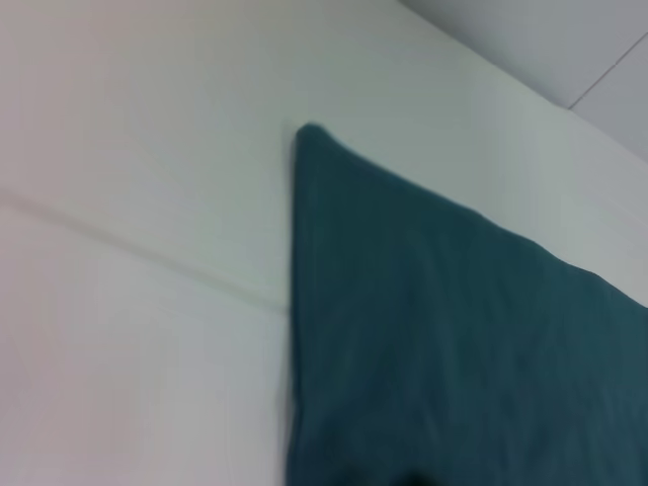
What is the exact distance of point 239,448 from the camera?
10.71 inches

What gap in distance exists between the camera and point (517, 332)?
0.45 meters

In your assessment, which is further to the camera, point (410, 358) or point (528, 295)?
point (528, 295)

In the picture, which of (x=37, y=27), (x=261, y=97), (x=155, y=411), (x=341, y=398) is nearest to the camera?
(x=155, y=411)

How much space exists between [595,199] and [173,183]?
535 mm

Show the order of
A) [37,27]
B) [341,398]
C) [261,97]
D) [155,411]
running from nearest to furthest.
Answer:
[155,411]
[341,398]
[37,27]
[261,97]

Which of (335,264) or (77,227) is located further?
(335,264)

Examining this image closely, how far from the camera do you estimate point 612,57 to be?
0.81 metres

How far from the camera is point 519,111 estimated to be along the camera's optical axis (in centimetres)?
75.4

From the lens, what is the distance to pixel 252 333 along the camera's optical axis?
0.32m

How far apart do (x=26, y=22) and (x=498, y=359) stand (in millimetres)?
362

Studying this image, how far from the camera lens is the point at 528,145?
2.299 ft

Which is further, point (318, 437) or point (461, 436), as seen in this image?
point (461, 436)

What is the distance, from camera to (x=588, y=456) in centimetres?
40.3

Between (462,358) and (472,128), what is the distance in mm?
327

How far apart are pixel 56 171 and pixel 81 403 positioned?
4.93 inches

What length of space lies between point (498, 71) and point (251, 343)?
0.63 meters

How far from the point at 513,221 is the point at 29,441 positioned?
449 millimetres

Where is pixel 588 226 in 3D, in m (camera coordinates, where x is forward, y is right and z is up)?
(0.652, 0.284, 0.021)

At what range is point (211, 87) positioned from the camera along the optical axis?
432mm

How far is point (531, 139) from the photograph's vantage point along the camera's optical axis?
0.72m

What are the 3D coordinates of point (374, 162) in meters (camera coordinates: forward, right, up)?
(0.476, 0.044, 0.065)

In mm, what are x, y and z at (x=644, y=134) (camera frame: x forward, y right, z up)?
(893, 469, 162)
